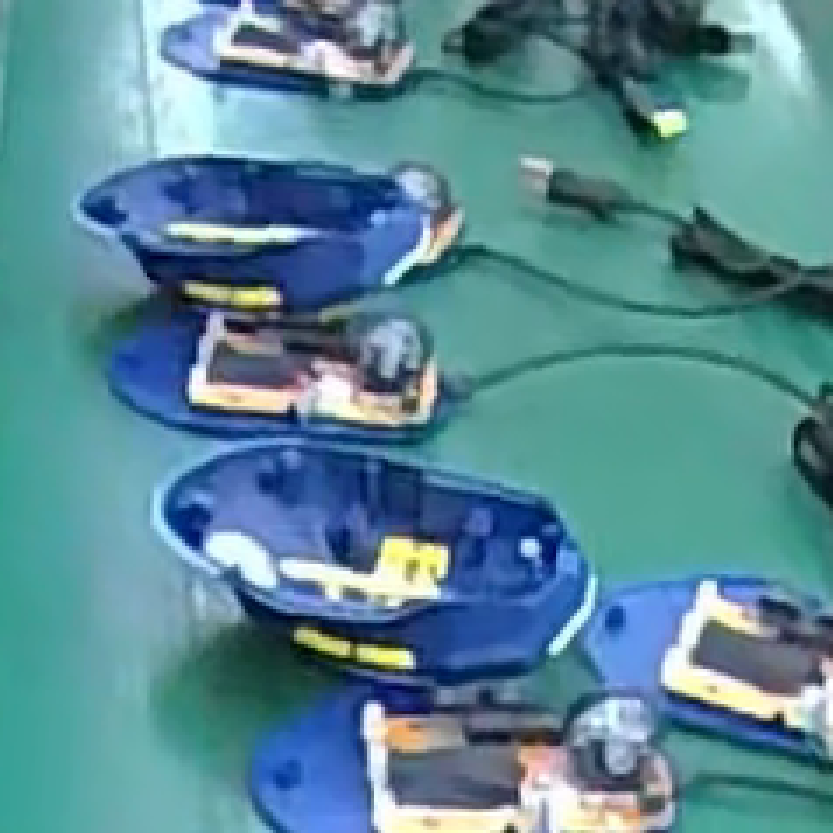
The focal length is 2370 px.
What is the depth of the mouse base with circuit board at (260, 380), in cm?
78.9
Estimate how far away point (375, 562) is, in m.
0.663
